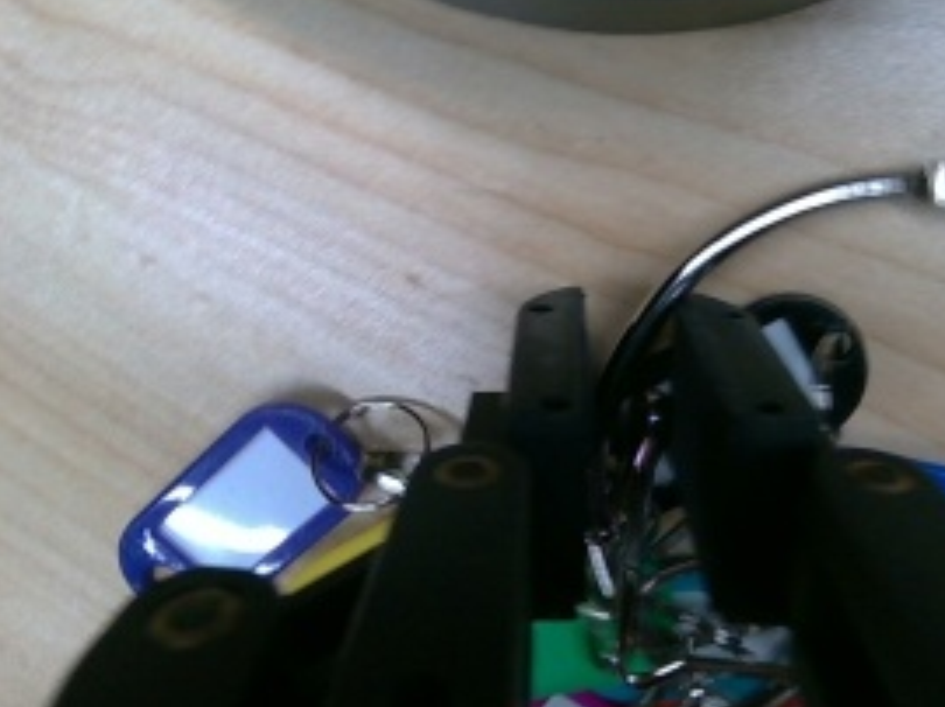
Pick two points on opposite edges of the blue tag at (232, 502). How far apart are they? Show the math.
Real size ≈ 2.0 cm
Edge pixels: (196, 463), (286, 561)
Size in pixels = √((286 - 196)² + (561 - 463)²) = 133 px
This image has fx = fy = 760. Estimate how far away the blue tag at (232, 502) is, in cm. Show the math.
Depth = focal length × real size / size in pixels = 760 × 2.0 / 133 = 11.4 cm
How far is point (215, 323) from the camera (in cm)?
11.4
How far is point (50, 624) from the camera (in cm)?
12.8
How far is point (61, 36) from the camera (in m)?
0.11
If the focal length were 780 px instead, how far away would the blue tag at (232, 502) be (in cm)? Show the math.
Depth = focal length × real size / size in pixels = 780 × 2.0 / 133 = 11.7 cm
